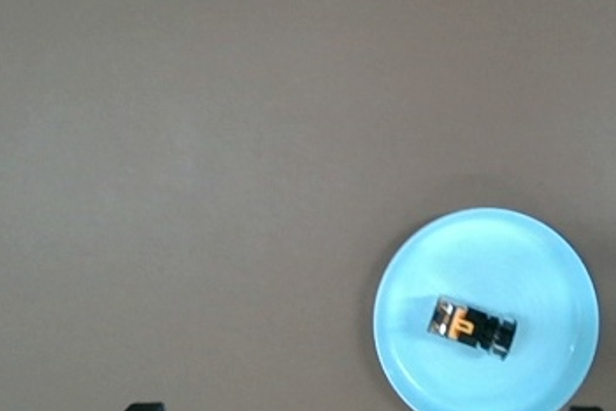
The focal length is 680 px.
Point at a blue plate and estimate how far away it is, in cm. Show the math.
Location: (495, 259)
Endpoints: (374, 323), (597, 323)
Size in the image = 597 - 374 = 223 px
Physical size ≈ 18.4 cm
Distance = focal length * physical size / size in the image = 680 * 18.4 / 223 = 56.1 cm
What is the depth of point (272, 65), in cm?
57.2
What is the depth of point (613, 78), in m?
0.588
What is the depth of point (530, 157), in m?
0.582
